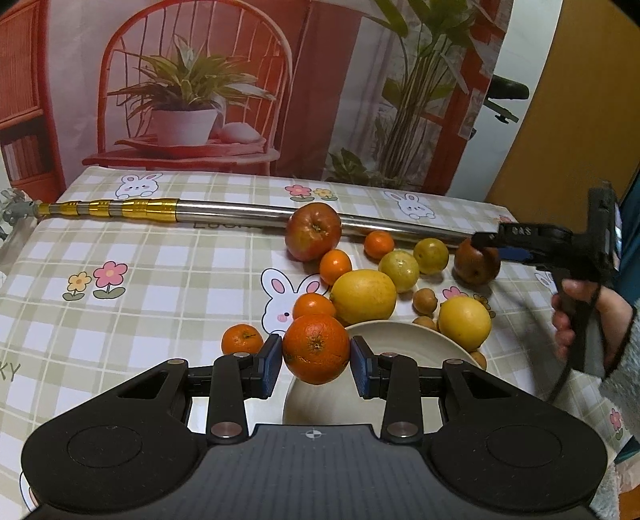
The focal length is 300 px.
- depth reading for the beige bowl at (404,339): 26.9 cm
- distance camera to the red apple at (313,231): 30.5 cm
- distance between the beige bowl at (404,339) and the lone tangerine at (242,339): 14.9 cm
